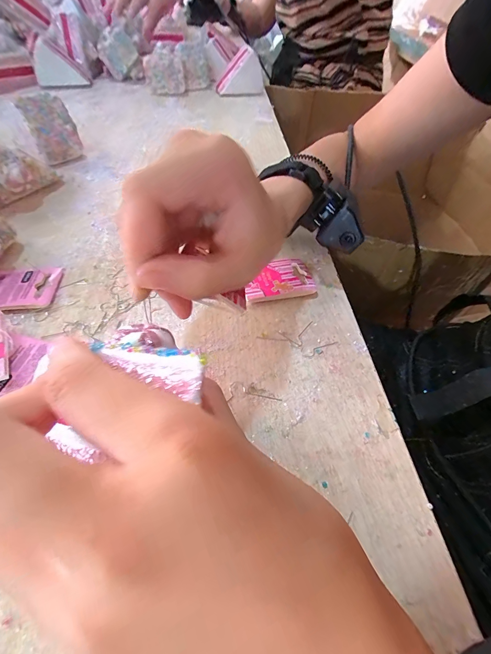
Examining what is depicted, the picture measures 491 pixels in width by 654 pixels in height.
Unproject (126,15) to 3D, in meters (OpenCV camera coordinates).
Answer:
(-0.224, -0.587, 0.568)

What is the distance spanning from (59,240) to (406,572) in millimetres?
344

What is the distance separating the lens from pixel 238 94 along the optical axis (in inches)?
22.10

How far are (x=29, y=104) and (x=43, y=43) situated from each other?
12.64 inches

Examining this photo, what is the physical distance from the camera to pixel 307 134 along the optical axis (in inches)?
33.37

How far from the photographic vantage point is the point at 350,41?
2.627 feet

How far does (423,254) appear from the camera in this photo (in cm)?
38.9

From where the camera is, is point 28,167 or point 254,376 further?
point 28,167

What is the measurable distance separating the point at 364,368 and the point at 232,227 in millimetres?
128

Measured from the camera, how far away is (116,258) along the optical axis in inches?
10.68

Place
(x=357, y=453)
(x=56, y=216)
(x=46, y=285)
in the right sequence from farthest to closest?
(x=56, y=216), (x=46, y=285), (x=357, y=453)

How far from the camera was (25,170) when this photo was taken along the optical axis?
302 millimetres

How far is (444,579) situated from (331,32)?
44.46 inches

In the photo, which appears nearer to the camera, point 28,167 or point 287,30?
point 28,167

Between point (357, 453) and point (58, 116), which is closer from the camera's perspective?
point (357, 453)

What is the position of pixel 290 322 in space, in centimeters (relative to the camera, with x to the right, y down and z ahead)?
(3.4, -0.4, 22.9)

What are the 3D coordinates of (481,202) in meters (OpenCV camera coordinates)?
(0.587, -0.310, 0.748)

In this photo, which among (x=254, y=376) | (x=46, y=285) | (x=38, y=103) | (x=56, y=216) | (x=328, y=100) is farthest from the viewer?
(x=328, y=100)

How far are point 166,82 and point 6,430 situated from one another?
25.97 inches

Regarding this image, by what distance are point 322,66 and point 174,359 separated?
1.112 m

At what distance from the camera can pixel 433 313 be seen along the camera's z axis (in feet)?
1.546

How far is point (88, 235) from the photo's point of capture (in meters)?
0.287

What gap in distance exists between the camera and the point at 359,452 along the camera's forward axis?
169 millimetres
